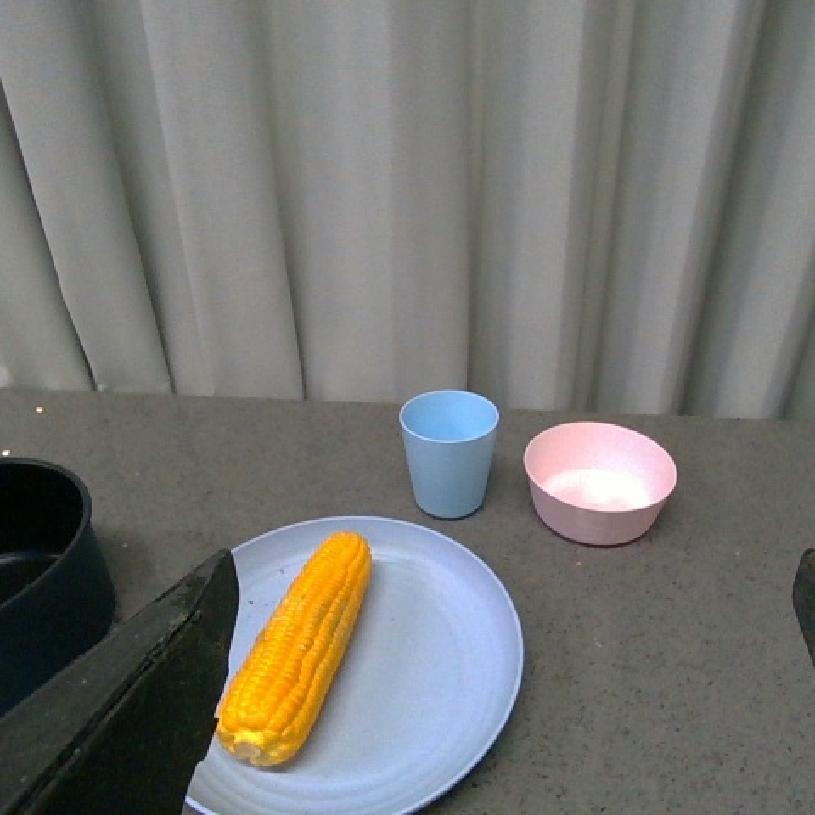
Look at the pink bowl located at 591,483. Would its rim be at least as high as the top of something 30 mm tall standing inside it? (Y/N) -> Y
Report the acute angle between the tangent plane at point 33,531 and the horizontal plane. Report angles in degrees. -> 85 degrees
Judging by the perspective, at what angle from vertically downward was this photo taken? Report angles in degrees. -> 60 degrees
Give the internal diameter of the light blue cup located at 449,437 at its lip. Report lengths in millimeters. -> 70 mm
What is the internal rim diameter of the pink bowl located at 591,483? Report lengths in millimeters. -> 111 mm
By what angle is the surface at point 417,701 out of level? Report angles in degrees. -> 2 degrees
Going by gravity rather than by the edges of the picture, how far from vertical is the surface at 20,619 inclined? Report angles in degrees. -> 3 degrees
